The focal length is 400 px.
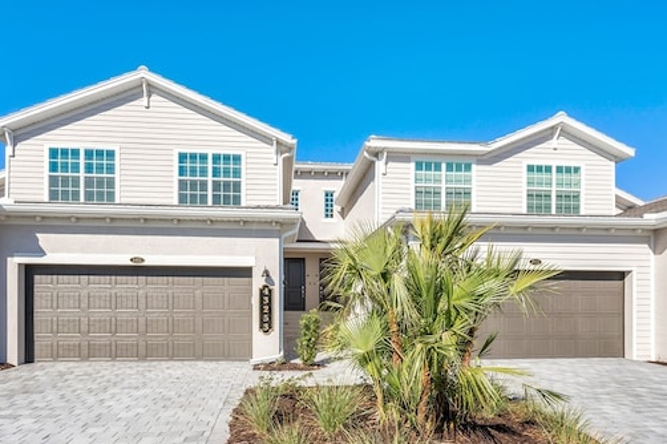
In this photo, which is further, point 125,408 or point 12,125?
point 12,125

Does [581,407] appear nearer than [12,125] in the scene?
Yes

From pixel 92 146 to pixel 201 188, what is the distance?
3124 mm

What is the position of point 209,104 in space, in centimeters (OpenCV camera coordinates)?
(-345, -324, 1108)

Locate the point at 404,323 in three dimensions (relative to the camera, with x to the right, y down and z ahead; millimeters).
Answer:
(850, 1232, 4916)

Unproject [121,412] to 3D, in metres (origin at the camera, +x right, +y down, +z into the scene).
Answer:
(-3.36, 3.02, 6.14)

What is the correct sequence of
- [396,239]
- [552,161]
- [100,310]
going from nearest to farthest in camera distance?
[396,239]
[100,310]
[552,161]

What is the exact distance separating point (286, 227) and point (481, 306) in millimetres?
6791

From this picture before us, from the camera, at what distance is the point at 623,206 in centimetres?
1585

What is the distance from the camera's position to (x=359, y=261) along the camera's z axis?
16.8 feet

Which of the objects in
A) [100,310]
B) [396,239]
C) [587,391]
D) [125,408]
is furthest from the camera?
[100,310]

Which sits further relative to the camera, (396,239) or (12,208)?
(12,208)

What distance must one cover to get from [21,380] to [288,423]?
20.8 ft

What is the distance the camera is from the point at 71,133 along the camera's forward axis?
1069 centimetres

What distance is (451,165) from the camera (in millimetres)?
12746

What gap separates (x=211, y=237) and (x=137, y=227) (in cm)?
184

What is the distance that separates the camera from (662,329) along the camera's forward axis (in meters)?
11.2

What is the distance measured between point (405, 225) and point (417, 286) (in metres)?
5.68

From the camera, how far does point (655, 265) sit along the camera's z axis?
11.5 m

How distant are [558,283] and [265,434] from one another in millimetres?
9498

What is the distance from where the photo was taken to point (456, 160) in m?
12.7

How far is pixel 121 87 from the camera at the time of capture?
35.7 feet

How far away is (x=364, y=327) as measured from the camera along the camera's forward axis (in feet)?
16.1
